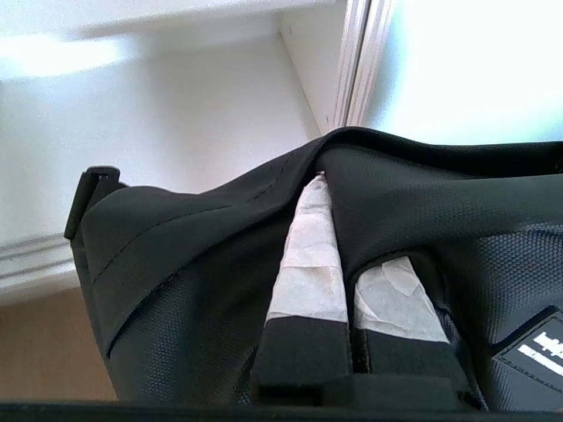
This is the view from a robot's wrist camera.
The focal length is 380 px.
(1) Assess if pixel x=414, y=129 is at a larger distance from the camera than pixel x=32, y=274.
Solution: nope
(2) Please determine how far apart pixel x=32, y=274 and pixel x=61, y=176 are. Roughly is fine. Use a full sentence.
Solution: The real-world distance between pixel x=32, y=274 and pixel x=61, y=176 is approximately 24 cm.
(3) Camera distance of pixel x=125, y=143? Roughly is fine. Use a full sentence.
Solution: Seen from the camera, pixel x=125, y=143 lies at a depth of 95 cm.
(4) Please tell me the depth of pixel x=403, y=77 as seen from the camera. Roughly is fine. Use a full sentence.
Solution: Pixel x=403, y=77 lies at roughly 56 cm from the camera.
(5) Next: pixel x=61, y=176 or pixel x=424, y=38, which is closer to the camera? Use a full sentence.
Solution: Of pixel x=61, y=176 and pixel x=424, y=38, the lower depth value goes to pixel x=424, y=38.
